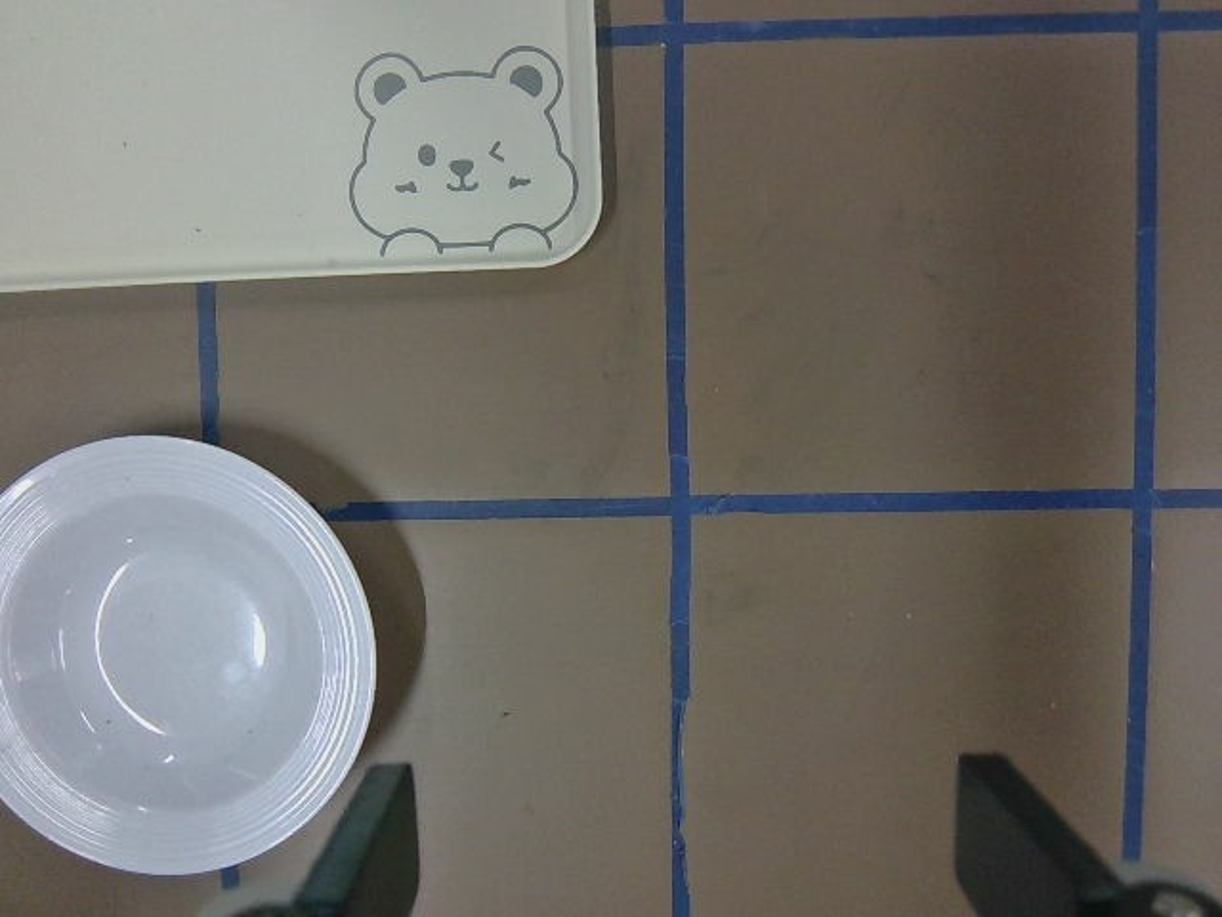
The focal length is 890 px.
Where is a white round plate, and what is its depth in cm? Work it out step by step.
Pixel: (188, 631)
Opposite edges: (187, 442), (187, 872)
Apparent size = 872 − 442 = 430 px
Real size ≈ 22.5 cm
Depth = focal length × real size / apparent size = 890 × 22.5 / 430 = 46.6 cm
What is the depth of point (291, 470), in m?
0.468
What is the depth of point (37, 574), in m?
0.451
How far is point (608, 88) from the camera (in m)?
0.445
